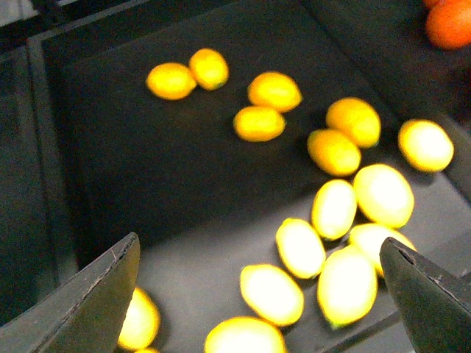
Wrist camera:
Relative to the gripper, how far over to the left or right is the dark tray at pixel (148, 184), in centimetres? Just the number. Use signs: + is right. Answer: -15.3
Along the approach vector, what's the offset from the TCP to the dark tray at pixel (148, 184), in centimetres? Just the number. Answer: 33.6
